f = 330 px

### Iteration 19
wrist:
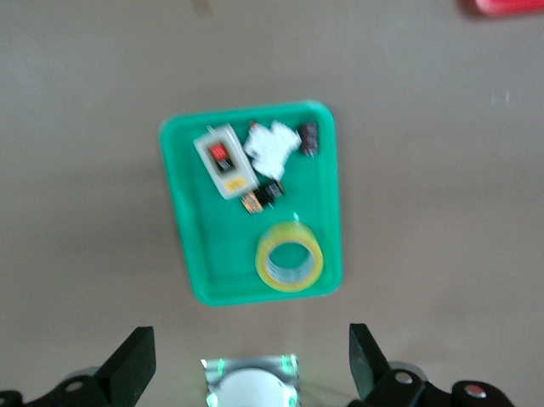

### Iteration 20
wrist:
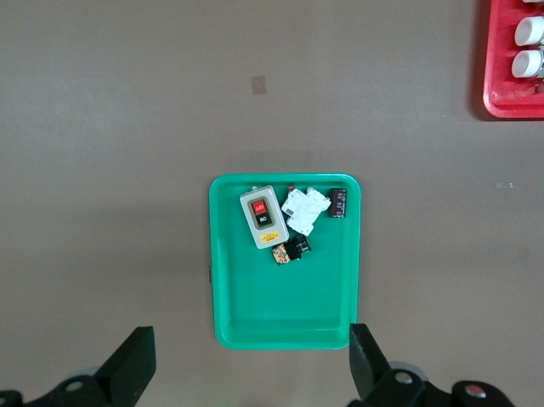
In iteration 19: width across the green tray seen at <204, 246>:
10.5 in.
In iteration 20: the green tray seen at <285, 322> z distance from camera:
25.1 in.
